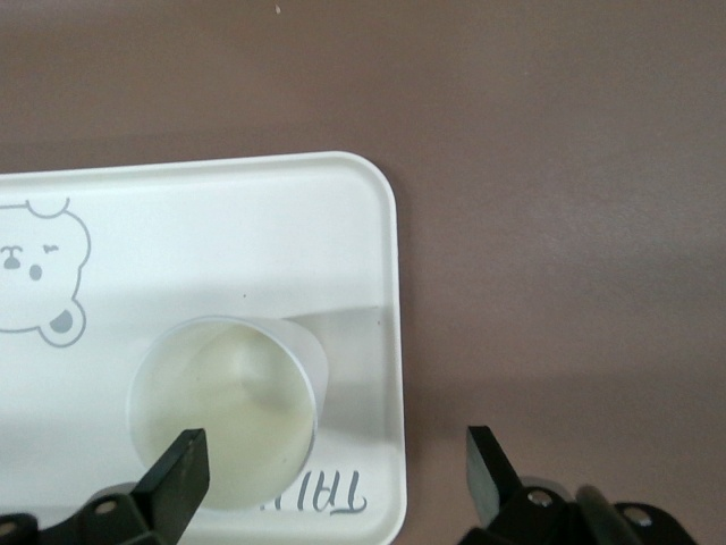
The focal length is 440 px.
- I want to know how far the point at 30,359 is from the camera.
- The range from the camera to the point at 30,359 is 267 millimeters.
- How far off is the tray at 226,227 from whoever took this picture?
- The estimated depth of the tray at 226,227 from the camera is 253 millimeters.
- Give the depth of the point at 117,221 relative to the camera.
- The point at 117,221 sits 260 millimeters from the camera.
